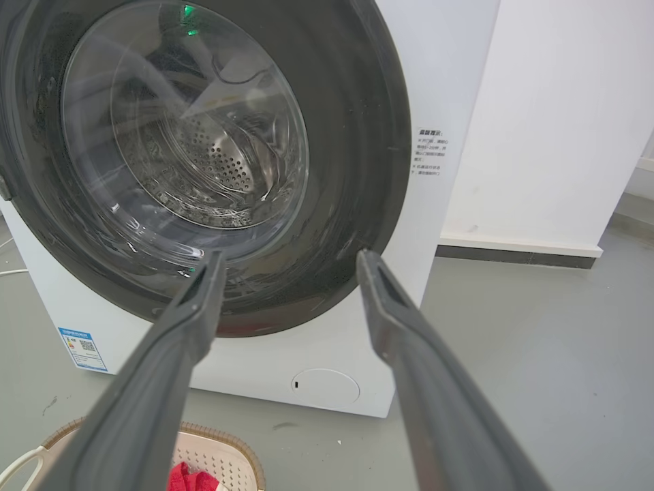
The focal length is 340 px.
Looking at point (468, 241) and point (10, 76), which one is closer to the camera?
point (10, 76)

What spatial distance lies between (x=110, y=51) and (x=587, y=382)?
98.4 centimetres

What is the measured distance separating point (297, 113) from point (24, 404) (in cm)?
75.0

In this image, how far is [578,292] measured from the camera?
98.5 centimetres

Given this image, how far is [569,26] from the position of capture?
30.00 inches

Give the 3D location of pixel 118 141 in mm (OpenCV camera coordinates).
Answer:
(-270, -136, 405)

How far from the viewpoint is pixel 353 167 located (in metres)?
0.328

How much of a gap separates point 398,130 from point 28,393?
821mm

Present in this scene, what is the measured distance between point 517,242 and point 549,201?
0.464ft

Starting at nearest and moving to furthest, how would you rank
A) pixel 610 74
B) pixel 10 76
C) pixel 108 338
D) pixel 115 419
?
pixel 115 419 < pixel 10 76 < pixel 108 338 < pixel 610 74

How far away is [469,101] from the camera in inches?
12.99

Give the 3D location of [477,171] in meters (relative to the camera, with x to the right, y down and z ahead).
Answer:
(0.398, -0.199, 0.951)

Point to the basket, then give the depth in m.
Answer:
(219,454), 0.434 m

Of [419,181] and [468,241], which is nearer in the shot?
[419,181]

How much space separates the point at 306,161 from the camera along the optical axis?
0.354m

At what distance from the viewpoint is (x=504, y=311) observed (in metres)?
0.903

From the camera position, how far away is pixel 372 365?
535mm

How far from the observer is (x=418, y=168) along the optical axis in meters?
0.363
